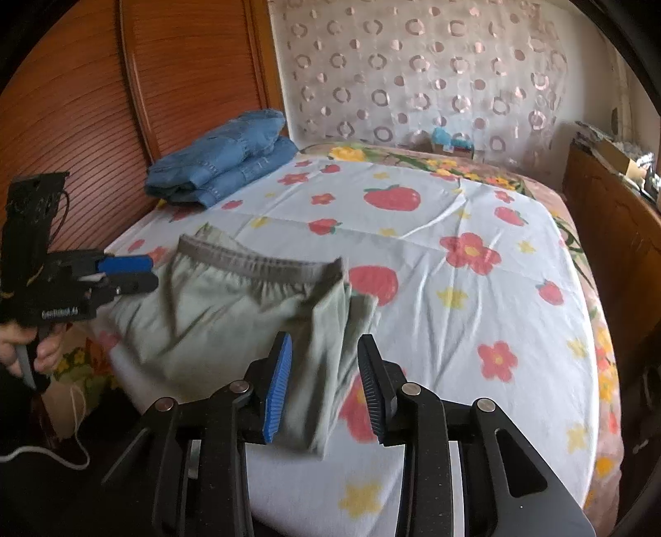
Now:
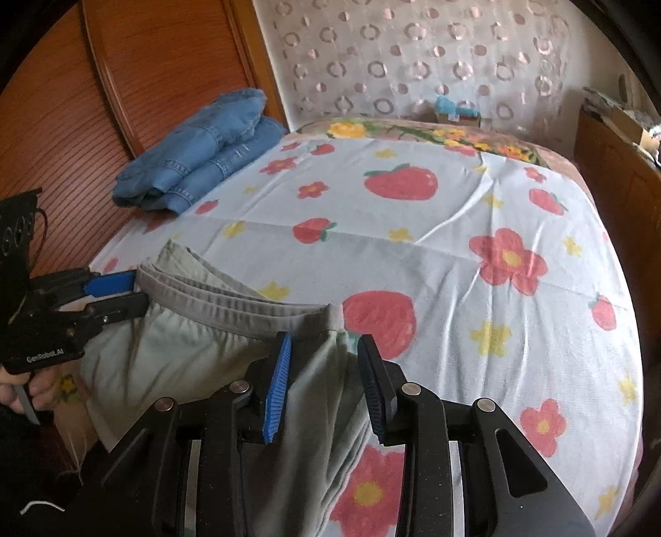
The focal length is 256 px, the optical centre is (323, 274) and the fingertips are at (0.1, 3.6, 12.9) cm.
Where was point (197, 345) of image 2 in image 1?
[236, 293]
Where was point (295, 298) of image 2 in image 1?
[313, 260]
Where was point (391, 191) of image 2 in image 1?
[384, 203]
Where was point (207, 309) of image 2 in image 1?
[247, 265]
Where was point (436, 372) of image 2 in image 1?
[412, 314]
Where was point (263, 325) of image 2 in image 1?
[291, 273]
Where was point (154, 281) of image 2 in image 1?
[197, 247]
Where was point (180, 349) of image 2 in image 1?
[223, 296]
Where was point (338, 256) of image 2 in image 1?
[342, 244]
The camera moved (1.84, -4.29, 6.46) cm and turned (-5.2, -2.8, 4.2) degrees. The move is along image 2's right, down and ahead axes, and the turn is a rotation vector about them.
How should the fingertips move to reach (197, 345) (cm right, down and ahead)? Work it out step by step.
Same point in image 1: (236, 293)
Lens distortion: too large to triangulate
Estimated depth ≈ 14.1 cm
Right of the camera ≈ -7.9 cm
Down from the camera ≈ 4.5 cm
From the fingertips = (right, down, depth) - fingertips = (-7.9, 4.5, 14.1) - (0.1, 3.6, 12.9) = (-8.0, 0.9, 1.2) cm
Between the fingers? no
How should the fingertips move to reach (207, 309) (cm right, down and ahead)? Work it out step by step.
Same point in image 1: (247, 265)
Lens distortion: small
With the camera's turn undone = (247, 265) rotated by (5.2, 2.8, -4.2) degrees = (259, 247)
Shift in y = 247 - 309 = -62 px
Pixels from centre = 247 - 274 = -27 px
Depth = (focal length · move down - pixels from centre · move ahead) / shift = (256 · (-4.29) - (-27) · 6.46) / (-62) = (-1098.24 - (-174.42)) / (-62) = -923.82 / (-62) = 14.9 cm
Right of the camera ≈ -7.3 cm
Down from the camera ≈ 2.2 cm
From the fingertips = (right, down, depth) - fingertips = (-7.3, 2.2, 14.9) - (0.1, 3.6, 12.9) = (-7.4, -1.4, 2.0) cm
Between the fingers? no
